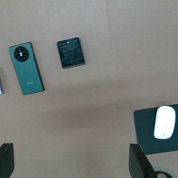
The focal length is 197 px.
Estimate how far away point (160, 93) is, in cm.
61.6
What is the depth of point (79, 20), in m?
0.581
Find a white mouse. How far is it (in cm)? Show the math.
Pixel: (165, 122)
Edge pixels: (162, 139), (167, 105)
Span in the image = √((167 - 162)² + (139 - 105)²) = 34 px
True span ≈ 11.2 cm
Depth = focal length × true span / span in the image = 197 × 11.2 / 34 = 64.9 cm
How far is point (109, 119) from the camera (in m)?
0.638
